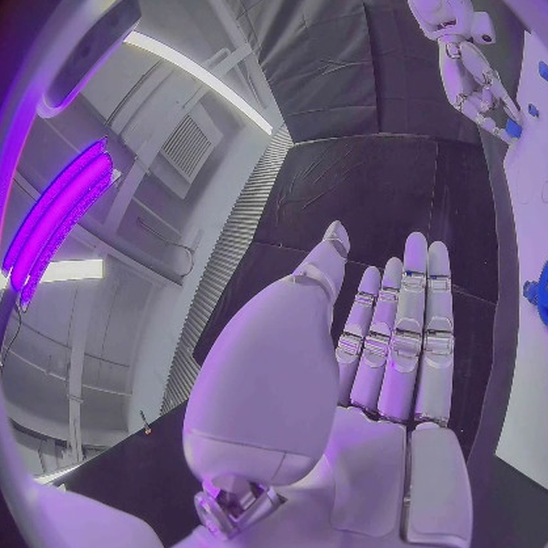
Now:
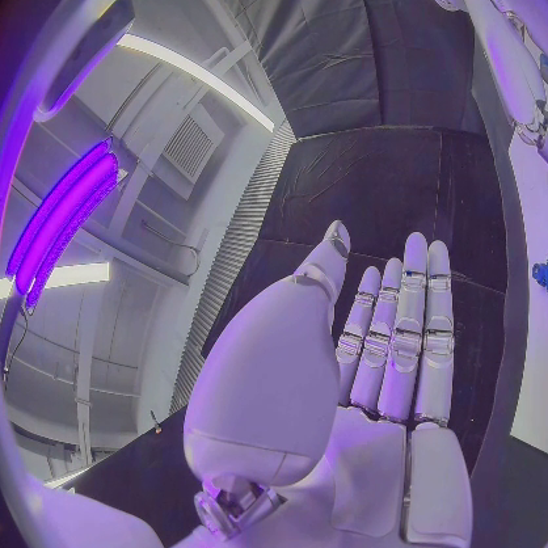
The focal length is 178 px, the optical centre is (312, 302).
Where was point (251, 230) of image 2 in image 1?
[245, 232]
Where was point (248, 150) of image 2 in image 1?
[246, 152]
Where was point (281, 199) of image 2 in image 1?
[276, 203]
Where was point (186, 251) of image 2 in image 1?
[181, 250]
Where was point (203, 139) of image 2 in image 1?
[202, 139]
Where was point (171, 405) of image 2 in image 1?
[161, 406]
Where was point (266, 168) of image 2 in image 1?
[263, 171]
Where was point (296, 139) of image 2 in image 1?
[294, 143]
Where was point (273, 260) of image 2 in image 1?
[266, 264]
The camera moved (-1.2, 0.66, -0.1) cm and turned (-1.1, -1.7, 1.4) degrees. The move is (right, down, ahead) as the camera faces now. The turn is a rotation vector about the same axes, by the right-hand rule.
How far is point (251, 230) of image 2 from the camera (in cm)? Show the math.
In image 1: (245, 232)
Lens distortion: too large to triangulate
Depth by eye ≈ 125.4 cm
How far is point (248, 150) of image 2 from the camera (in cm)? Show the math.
In image 1: (246, 152)
Lens distortion: too large to triangulate
Depth by eye ≈ 166.8 cm
